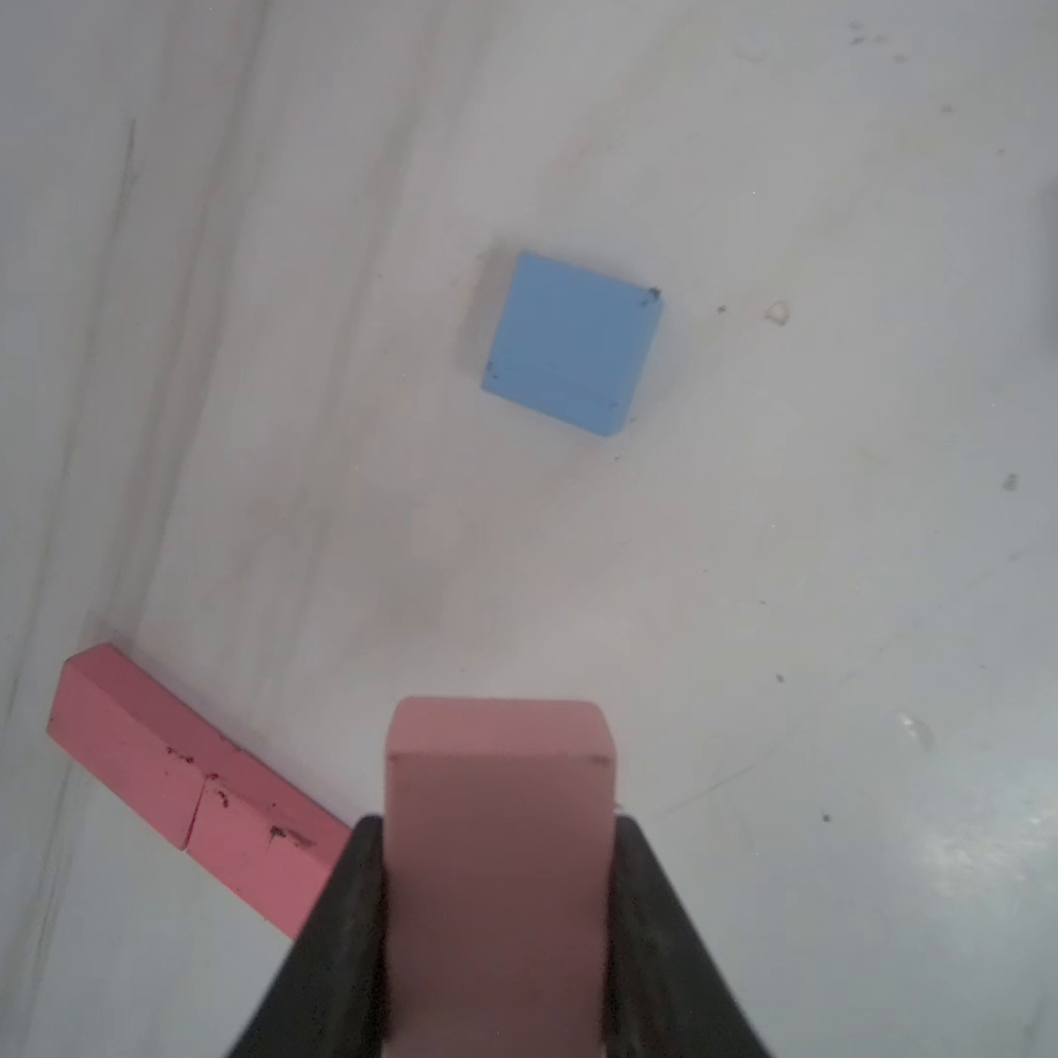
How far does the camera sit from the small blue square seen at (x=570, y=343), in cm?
14 cm
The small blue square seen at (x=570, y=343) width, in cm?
3 cm
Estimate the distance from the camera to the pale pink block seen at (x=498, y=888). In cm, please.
8 cm
